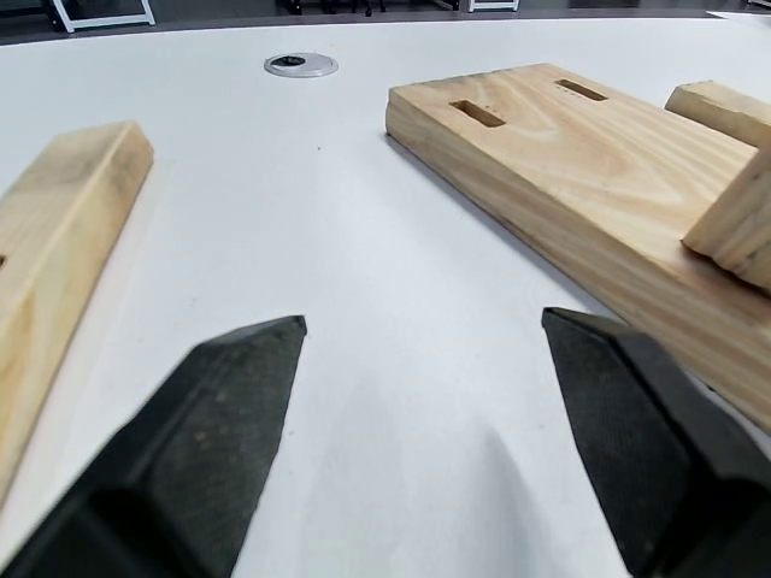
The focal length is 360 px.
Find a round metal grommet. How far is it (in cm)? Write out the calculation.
Position in the image: (295, 65)
Endpoints: (264, 65), (337, 65)
Size in pixels = 337 − 264 = 73 px
Real size ≈ 6.1 cm
Distance from the camera = focal length × real size / size in pixels = 360 × 6.1 / 73 = 30.1 cm
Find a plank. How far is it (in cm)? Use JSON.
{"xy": [65, 210], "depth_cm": 13.8}
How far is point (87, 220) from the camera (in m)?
0.146
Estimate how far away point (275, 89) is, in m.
0.281
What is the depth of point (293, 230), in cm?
17.7
